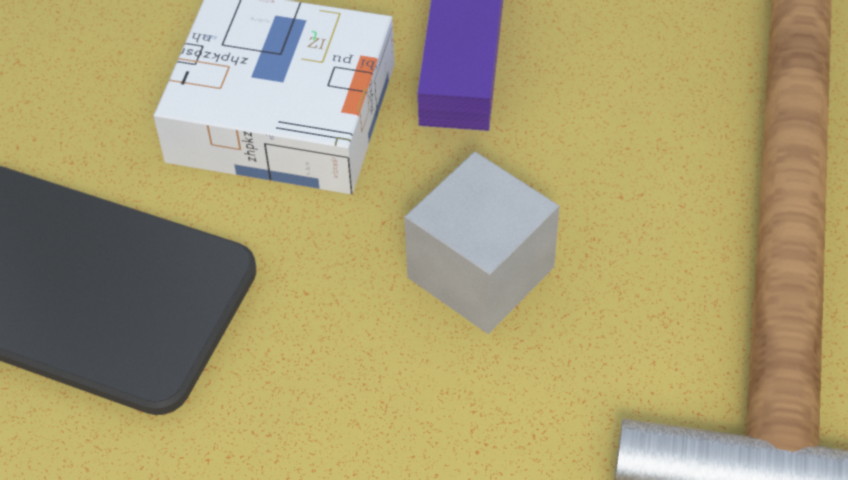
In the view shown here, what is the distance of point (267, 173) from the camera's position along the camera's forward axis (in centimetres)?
61.6

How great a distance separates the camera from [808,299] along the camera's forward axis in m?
0.55

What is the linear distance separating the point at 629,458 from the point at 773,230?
113 millimetres

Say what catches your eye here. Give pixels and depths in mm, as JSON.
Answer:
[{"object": "cube", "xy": [481, 241], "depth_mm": 552}]

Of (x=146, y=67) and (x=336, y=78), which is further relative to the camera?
(x=146, y=67)

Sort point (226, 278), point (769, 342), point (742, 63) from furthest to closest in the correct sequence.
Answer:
1. point (742, 63)
2. point (226, 278)
3. point (769, 342)

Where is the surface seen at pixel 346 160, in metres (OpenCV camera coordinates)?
(-0.030, -0.031, 0.598)

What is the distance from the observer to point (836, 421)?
0.55 m

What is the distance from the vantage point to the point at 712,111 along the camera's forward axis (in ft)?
2.09

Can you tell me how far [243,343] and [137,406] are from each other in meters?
0.05

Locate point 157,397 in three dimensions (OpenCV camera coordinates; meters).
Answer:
(-0.095, 0.056, 0.553)

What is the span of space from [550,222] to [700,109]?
0.11 m

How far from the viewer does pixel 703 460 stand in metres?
0.51

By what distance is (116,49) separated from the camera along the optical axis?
66.5cm

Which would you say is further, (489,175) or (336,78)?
(336,78)

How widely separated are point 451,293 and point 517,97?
11.0cm

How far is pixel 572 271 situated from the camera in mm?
592

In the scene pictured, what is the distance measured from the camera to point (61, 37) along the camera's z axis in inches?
26.35
